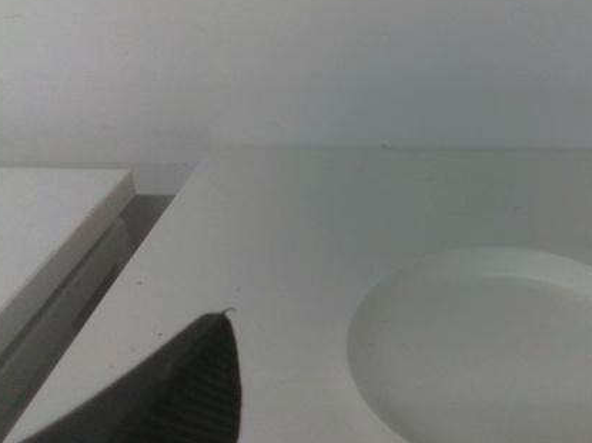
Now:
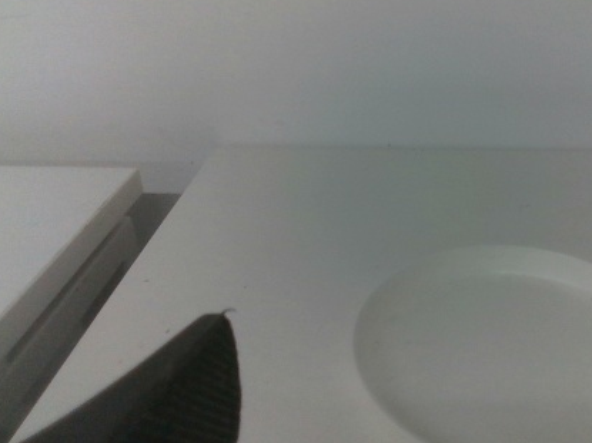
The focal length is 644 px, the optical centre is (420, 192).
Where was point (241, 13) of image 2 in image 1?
[234, 14]
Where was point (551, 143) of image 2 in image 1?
[546, 143]
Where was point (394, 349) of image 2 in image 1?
[388, 351]
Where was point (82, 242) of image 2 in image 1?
[73, 245]
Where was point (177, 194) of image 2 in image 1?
[171, 195]
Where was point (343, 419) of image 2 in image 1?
[337, 422]
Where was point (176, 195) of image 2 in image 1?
[169, 197]
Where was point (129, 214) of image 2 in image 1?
[122, 216]
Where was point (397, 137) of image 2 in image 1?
[391, 138]
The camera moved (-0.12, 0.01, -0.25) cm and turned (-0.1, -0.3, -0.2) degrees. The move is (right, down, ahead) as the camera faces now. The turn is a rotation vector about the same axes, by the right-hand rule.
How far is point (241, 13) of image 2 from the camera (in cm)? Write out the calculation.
Same point in image 1: (234, 14)
Lens distortion: small
With the camera's turn undone = (234, 14) rotated by (0.1, 0.3, 0.2) degrees = (238, 12)
Parallax in x = 238 - 241 = -3 px, too small to triangulate
Estimated depth ≈ 58.9 cm
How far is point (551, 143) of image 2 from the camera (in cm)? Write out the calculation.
Same point in image 1: (546, 143)
Lens distortion: small
With the camera's turn undone = (546, 143) rotated by (0.1, 0.3, 0.2) degrees = (550, 142)
Parallax in x = 550 - 551 = -1 px, too small to triangulate
Estimated depth ≈ 64.7 cm
